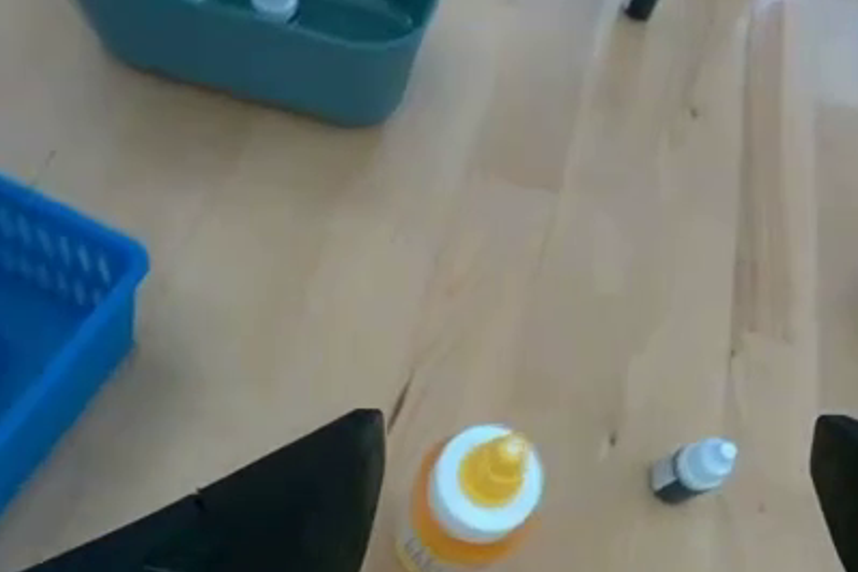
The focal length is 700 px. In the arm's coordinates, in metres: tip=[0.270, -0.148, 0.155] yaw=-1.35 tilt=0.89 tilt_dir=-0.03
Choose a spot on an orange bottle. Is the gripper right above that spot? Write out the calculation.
Orange bottle: at (478, 482)
Spot straight below the gripper: (489, 534)
Gap right in the picture ≈ -0.005 m
Gap up in the picture ≈ 0.010 m
Picture right, in the arm's axes = (cos(yaw), sin(yaw)) = (cos(-1.35), sin(-1.35)) = (0.219, -0.976)
Picture up, in the arm's axes = (-sin(yaw), cos(yaw)) = (0.976, 0.219)
Move = gap right * picture right + gap up * picture up = -0.005 * (0.219, -0.976) + 0.010 * (0.976, 0.219) = (0.009, 0.007) m
Goal = tip + move = (0.270, -0.148) + (0.009, 0.007) = (0.279, -0.141) m
Length of the move = sqrt(0.009^2 + 0.007^2) = 0.011 m
Lined up (within 0.02 m)? 0.011 < 0.02, so yes
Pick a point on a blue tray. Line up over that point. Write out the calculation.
Blue tray: at (5, 332)
Spot straight below the gripper: (489, 534)
Gap right in the picture ≈ -0.157 m
Gap up in the picture ≈ 0.079 m
Picture right, in the arm's axes = (cos(yaw), sin(yaw)) = (cos(-1.35), sin(-1.35)) = (0.219, -0.976)
Picture up, in the arm's axes = (-sin(yaw), cos(yaw)) = (0.976, 0.219)
Move = gap right * picture right + gap up * picture up = -0.157 * (0.219, -0.976) + 0.079 * (0.976, 0.219) = (0.043, 0.171) m
Goal = tip + move = (0.270, -0.148) + (0.043, 0.171) = (0.313, 0.023) m
Length of the move = sqrt(0.043^2 + 0.171^2) = 0.176 m
Lined up already (within 0.02 m)? 0.176 >= 0.02, so no
